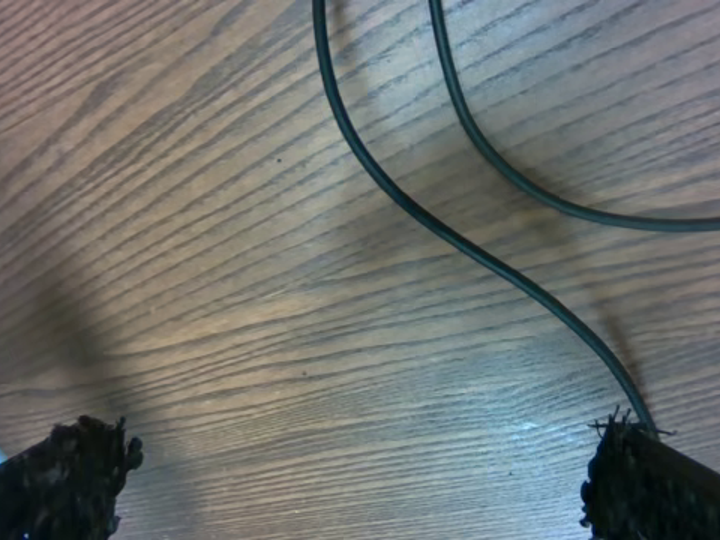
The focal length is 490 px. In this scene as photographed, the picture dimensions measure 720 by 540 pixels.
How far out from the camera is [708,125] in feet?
0.571

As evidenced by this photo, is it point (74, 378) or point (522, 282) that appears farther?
point (74, 378)

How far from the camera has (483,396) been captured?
0.223 meters

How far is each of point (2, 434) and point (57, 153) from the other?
0.188 metres

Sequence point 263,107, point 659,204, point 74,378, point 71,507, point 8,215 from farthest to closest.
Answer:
point 74,378 > point 8,215 > point 263,107 > point 659,204 > point 71,507

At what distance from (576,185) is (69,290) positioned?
0.254 meters

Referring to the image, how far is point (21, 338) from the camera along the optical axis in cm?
27.7

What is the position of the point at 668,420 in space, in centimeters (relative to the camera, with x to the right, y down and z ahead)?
(13.3, 6.5, 20.7)

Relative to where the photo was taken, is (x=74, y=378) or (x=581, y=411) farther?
(x=74, y=378)

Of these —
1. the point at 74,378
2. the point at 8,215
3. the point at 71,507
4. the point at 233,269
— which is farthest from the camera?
the point at 74,378

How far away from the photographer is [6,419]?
0.980 ft

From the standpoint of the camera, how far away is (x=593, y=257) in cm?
19.6

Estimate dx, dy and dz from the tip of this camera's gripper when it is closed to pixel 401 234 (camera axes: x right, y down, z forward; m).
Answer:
(0.017, -0.050, 0.116)

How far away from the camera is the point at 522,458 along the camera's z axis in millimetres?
227

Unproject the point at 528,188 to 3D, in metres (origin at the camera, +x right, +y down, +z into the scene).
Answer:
(0.066, -0.032, 0.191)

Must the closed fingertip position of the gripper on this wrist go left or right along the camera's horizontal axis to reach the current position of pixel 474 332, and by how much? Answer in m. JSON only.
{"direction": "right", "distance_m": 0.050}

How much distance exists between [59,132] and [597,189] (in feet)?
0.806

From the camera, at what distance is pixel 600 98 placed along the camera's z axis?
17.9 cm

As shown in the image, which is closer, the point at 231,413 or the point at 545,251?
the point at 545,251

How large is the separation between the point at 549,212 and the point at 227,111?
0.471 feet

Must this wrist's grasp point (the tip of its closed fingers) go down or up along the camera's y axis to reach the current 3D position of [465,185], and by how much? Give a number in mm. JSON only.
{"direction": "up", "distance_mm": 69}

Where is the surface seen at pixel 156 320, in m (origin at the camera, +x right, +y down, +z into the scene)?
(-0.105, 0.026, 0.253)

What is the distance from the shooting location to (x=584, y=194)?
0.190 m

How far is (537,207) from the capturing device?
0.195 m

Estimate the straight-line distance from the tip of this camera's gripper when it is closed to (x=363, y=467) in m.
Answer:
0.168

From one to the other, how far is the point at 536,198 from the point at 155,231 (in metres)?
0.177

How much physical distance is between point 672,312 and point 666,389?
35mm
